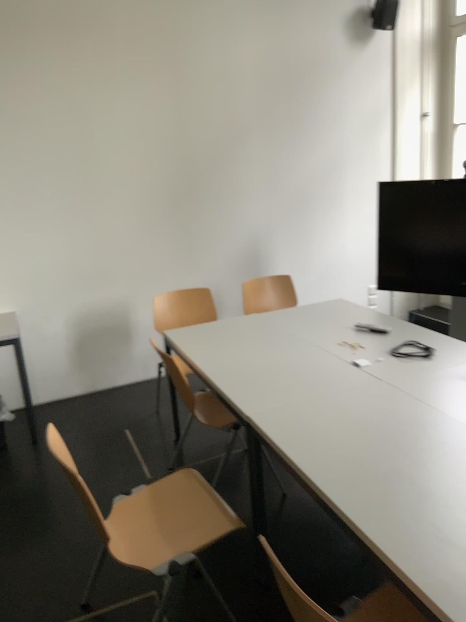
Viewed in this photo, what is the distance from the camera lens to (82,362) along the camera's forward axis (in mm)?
3961

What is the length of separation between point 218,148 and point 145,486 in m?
2.79

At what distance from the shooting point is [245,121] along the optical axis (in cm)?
409

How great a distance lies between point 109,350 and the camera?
403 cm

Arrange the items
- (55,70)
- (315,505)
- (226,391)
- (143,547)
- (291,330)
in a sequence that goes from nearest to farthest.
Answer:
1. (143,547)
2. (226,391)
3. (315,505)
4. (291,330)
5. (55,70)

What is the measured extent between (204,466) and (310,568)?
0.92 metres

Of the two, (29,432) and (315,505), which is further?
(29,432)

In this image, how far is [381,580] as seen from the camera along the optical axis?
6.39 feet

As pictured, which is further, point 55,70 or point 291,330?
point 55,70

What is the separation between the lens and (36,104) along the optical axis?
3.46 m

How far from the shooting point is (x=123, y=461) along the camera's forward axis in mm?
2998

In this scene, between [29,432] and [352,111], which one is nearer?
[29,432]

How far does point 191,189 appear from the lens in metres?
4.03

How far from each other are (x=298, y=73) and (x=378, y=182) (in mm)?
1104

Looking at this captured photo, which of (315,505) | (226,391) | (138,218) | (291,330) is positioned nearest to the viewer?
(226,391)

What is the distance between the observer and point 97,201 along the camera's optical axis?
3.75 meters

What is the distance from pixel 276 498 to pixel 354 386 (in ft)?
2.80

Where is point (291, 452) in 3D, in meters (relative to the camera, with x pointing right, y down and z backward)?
(0.19, 0.46, -1.64)

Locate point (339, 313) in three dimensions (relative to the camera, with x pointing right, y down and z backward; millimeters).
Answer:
(625, 54, -3031)

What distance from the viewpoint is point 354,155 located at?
180 inches

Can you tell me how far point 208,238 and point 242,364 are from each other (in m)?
1.96

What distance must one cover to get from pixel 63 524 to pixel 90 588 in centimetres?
46

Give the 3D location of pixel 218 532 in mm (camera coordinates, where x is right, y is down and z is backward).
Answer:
(-44, 747, -1715)
